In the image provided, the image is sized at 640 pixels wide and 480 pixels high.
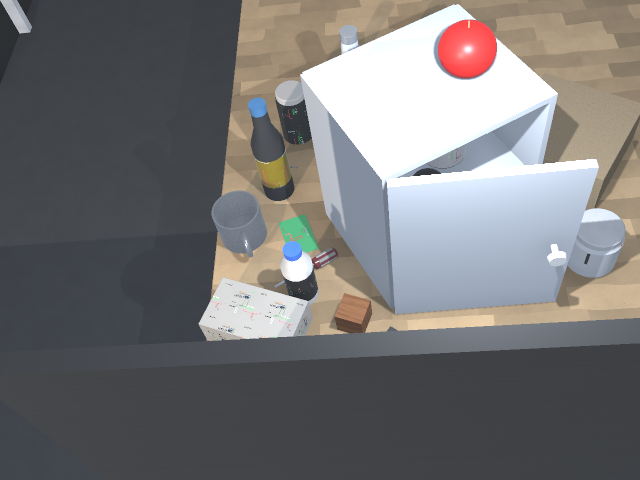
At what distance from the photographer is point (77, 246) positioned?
6.991ft

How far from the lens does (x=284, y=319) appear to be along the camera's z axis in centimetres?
112.3

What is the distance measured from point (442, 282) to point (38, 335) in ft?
4.404

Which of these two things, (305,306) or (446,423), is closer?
(446,423)

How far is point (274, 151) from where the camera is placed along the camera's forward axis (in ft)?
4.035

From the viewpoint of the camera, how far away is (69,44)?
106.70 inches

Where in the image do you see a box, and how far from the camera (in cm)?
(253, 313), 113.6 cm

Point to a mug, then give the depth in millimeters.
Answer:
(237, 215), 1321 millimeters

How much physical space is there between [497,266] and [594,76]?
61.2cm

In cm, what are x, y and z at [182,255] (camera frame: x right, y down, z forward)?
(-41.1, 4.6, 206.3)

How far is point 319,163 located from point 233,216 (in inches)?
9.29

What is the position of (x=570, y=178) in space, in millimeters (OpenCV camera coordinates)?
(321, -79, 883)

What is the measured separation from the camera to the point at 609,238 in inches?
43.16

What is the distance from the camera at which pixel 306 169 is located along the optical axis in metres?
1.379

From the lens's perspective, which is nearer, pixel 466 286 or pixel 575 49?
pixel 466 286

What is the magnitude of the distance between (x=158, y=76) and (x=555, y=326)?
227.2 cm

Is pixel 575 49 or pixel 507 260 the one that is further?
pixel 575 49

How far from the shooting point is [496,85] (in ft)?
3.170

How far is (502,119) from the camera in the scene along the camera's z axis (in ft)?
3.048
